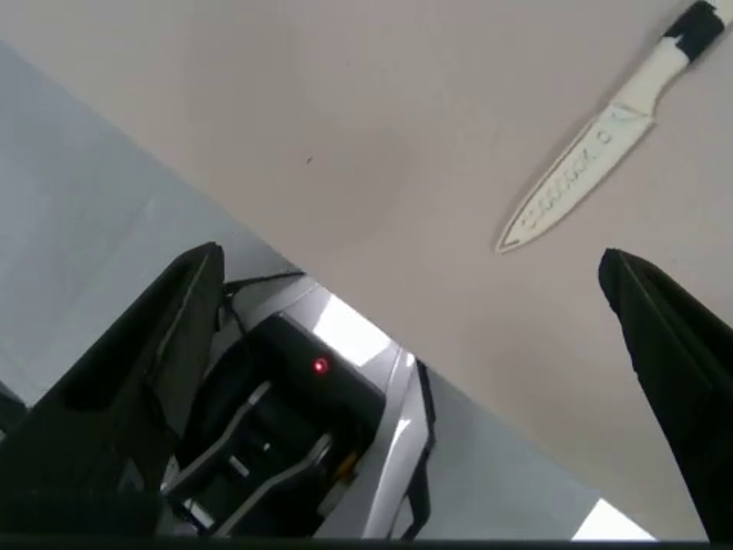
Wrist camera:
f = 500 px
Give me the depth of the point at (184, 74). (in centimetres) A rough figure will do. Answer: 35 centimetres
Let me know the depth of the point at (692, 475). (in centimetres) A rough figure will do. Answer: 9 centimetres
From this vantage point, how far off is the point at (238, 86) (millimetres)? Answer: 337 millimetres
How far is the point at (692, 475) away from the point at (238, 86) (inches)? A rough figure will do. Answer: 13 inches
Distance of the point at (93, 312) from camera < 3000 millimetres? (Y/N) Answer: Y
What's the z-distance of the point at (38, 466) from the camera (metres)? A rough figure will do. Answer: 0.07 metres
